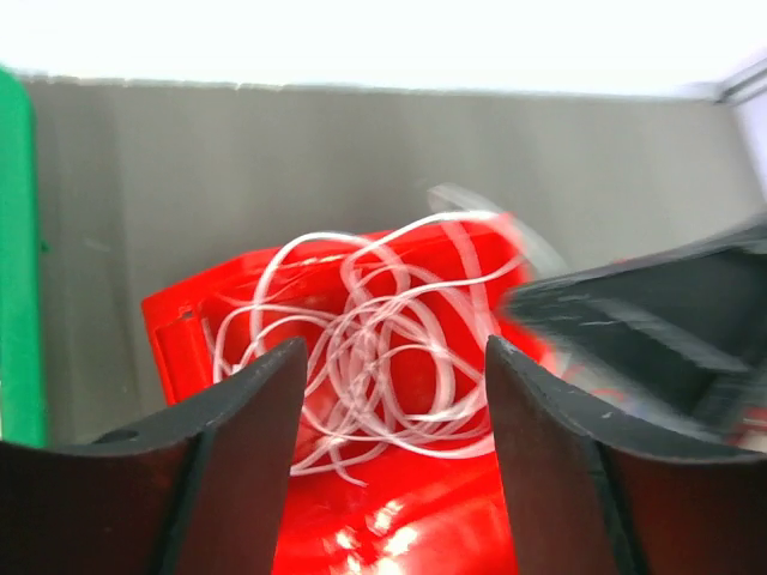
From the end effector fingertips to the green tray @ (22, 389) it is 0.127 m.
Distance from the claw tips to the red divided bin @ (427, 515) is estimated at 0.090 m.
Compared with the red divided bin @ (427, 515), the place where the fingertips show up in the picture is higher.
